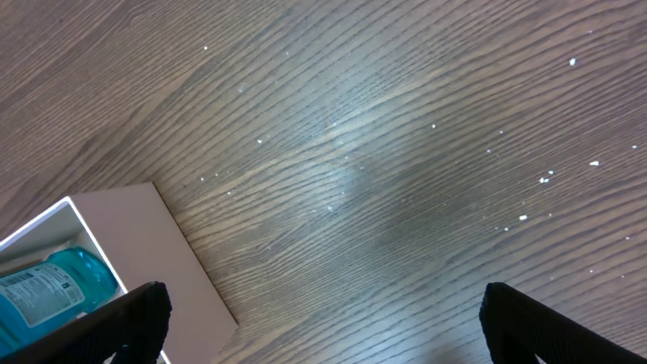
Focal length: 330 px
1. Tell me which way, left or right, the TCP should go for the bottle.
left
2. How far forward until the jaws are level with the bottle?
17.8 cm
